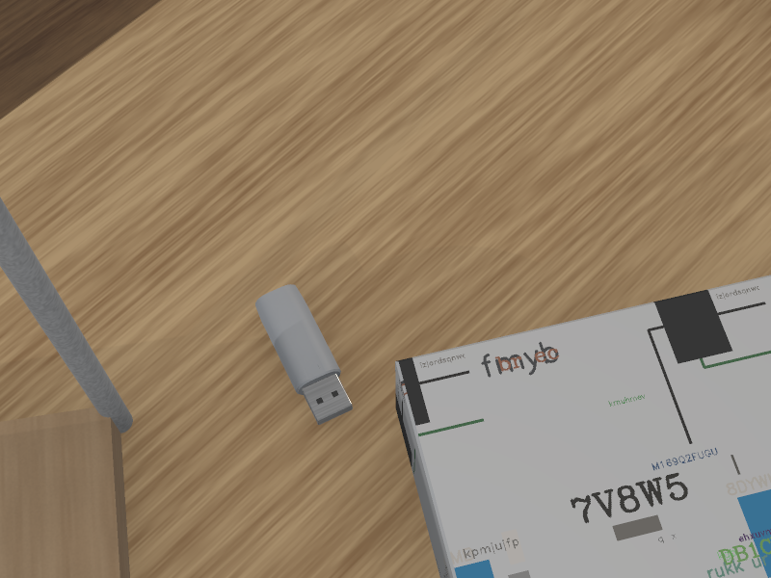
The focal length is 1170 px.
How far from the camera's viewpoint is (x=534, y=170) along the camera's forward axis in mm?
411

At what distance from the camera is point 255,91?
1.401 feet

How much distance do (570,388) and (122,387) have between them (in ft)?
0.472

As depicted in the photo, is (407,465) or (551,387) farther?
(407,465)

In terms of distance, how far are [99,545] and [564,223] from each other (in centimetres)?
18.4

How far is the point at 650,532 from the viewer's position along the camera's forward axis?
0.314m

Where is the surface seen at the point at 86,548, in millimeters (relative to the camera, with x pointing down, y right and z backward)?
(75, -87, -339)

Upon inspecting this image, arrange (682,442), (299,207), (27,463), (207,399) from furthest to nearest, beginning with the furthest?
(299,207) → (207,399) → (27,463) → (682,442)

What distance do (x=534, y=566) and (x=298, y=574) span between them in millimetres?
78

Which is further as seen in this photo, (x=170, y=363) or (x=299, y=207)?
(x=299, y=207)

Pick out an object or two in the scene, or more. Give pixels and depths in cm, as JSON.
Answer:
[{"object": "plug", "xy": [304, 352], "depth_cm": 37.0}]

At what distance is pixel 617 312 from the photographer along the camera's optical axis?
0.342 metres

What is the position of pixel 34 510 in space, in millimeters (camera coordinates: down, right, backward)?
(65, -103, -344)

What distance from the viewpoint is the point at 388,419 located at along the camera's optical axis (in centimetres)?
37.1

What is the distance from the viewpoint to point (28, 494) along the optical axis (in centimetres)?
34.6

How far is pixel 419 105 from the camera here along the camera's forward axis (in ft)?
1.390

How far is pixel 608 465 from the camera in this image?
1.057 ft

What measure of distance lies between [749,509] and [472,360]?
85mm
